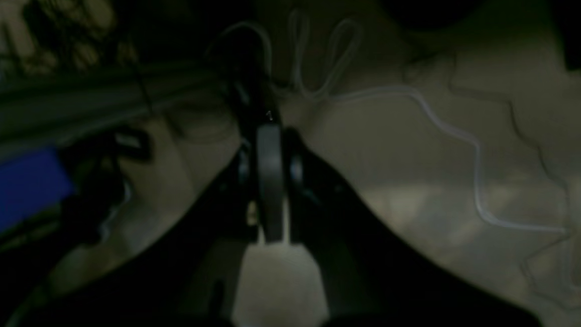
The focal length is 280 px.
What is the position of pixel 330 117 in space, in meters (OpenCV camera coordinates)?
(0.107, -0.126, 0.759)

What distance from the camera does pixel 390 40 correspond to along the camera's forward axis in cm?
66.5

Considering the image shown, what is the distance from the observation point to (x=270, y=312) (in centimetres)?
98.8

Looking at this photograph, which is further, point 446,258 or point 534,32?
point 446,258

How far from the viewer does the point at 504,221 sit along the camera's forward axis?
0.773 m

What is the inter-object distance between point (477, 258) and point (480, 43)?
601 millimetres

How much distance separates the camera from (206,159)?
88.4 cm

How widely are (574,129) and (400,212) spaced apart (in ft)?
1.445

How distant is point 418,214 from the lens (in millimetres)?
820

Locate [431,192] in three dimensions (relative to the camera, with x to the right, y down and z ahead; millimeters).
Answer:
(396, 83, 789)

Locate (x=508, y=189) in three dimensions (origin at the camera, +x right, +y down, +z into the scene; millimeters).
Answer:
(577, 68, 742)

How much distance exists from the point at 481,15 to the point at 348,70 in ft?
0.970

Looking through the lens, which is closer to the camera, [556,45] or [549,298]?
[556,45]

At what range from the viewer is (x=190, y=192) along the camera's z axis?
94.3 cm

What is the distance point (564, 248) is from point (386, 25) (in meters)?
0.777

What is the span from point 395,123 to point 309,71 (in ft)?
0.869

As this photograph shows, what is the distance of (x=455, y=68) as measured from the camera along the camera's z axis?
2.148 feet

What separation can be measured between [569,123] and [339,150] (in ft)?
1.749

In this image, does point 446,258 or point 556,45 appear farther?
point 446,258

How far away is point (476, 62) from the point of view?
0.642 meters

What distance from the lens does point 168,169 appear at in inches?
36.26
